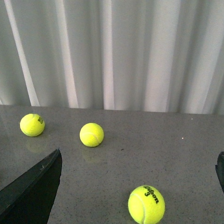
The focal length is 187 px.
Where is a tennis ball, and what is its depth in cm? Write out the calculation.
Location: (146, 204)
Endpoints: (128, 204), (164, 204)
Apparent size = 164 − 128 = 36 px
Actual size ≈ 6.6 cm
Distance = focal length × actual size / apparent size = 187 × 6.6 / 36 = 34.3 cm
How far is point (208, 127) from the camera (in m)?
0.638
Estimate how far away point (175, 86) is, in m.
0.694
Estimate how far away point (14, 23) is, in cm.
57.6
